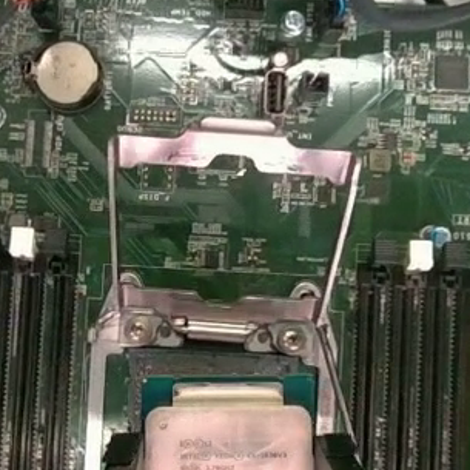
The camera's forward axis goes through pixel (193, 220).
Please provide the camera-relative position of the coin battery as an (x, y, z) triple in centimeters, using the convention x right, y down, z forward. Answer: [-3.9, -4.6, 19.1]
